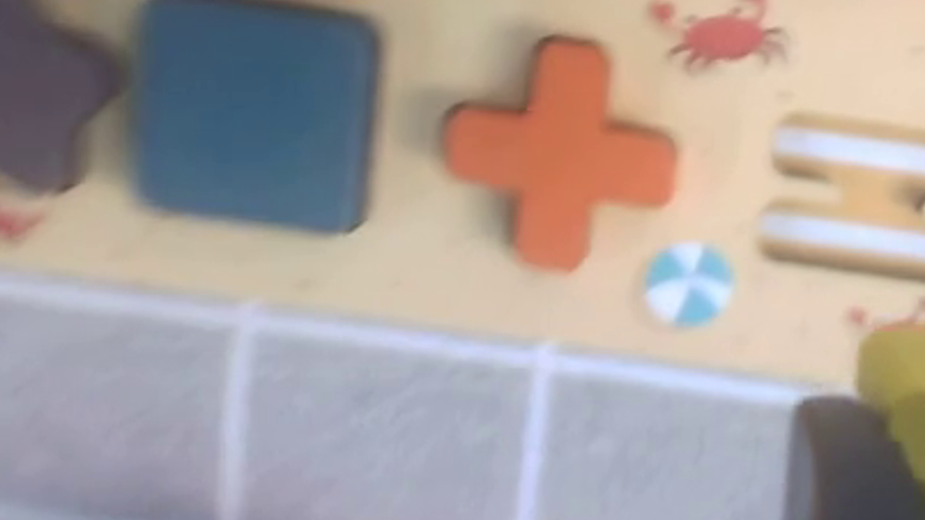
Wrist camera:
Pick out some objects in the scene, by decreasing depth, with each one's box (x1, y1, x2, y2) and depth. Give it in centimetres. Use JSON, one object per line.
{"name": "light blue object", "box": [647, 244, 734, 327], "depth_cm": 21.6}
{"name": "orange plus sign block", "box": [444, 37, 676, 272], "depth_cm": 20.6}

